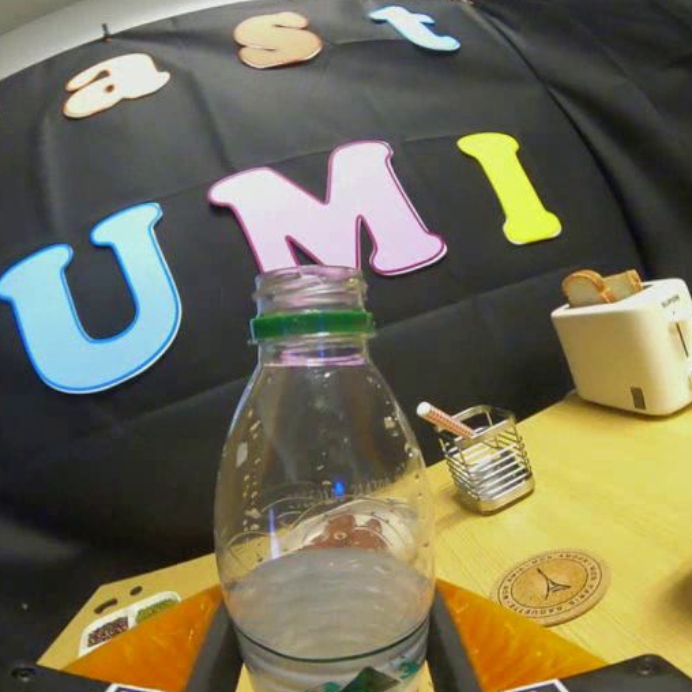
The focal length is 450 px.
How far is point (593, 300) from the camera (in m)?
0.49
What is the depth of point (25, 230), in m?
0.56
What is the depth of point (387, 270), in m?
0.69
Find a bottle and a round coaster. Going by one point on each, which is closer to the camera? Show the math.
Bottle: at (320, 484), depth ≈ 9.8 cm
Round coaster: at (551, 590), depth ≈ 27.6 cm
Compare the depths: 9.8 < 27.6
Closer: bottle
